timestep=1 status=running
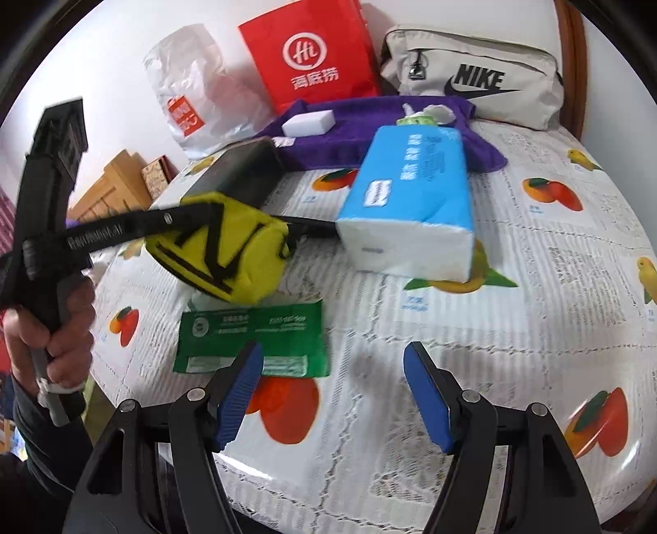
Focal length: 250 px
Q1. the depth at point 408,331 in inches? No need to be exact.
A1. 6

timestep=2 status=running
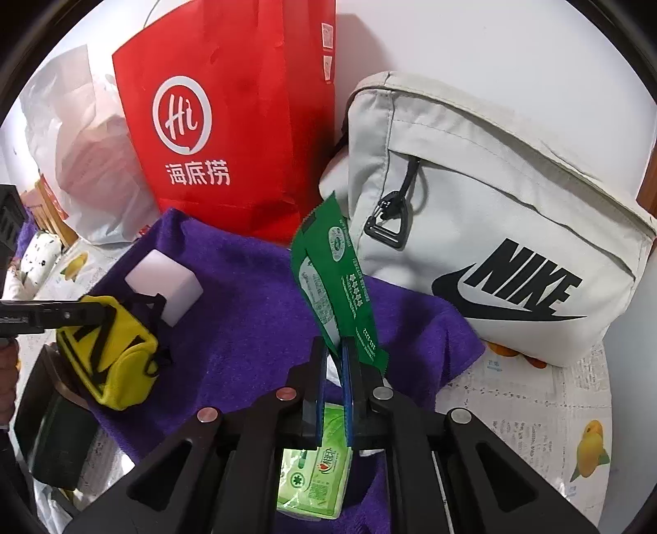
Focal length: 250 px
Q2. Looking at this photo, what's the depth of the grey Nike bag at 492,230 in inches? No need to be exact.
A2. 5

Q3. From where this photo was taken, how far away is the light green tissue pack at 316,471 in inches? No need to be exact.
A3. 4

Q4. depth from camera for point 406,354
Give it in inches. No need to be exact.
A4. 7

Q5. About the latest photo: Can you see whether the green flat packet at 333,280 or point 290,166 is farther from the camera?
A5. point 290,166

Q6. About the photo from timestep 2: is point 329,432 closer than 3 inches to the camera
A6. no

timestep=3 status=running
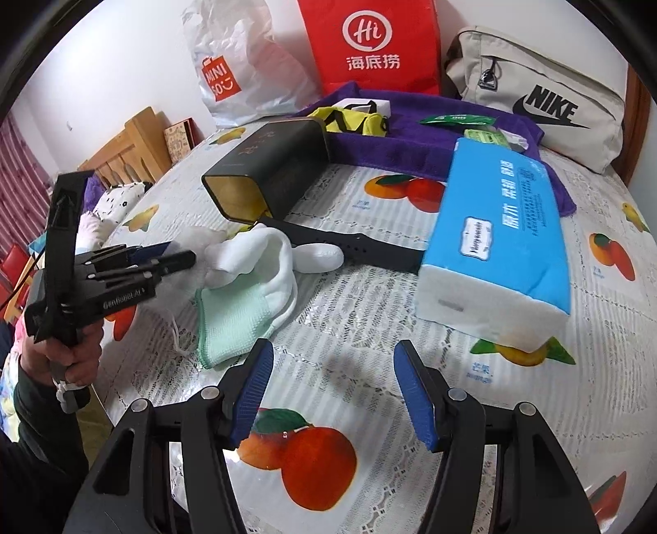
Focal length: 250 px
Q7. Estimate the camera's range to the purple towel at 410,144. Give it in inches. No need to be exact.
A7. 8

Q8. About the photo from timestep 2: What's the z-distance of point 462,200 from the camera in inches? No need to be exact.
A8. 6

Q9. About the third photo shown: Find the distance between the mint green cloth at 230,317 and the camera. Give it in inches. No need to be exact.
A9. 7

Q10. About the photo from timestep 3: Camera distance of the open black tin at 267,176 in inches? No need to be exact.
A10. 8

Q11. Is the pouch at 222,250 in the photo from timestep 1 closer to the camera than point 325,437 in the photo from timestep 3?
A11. no

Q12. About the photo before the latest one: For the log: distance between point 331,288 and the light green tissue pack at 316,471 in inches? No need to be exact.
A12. 4

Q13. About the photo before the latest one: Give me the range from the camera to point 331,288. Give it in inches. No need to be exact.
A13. 4

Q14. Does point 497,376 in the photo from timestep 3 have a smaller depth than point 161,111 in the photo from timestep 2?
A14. yes

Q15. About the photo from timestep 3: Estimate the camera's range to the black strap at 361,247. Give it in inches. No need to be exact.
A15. 8

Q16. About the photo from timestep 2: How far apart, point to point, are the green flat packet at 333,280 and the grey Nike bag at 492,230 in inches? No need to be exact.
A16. 4

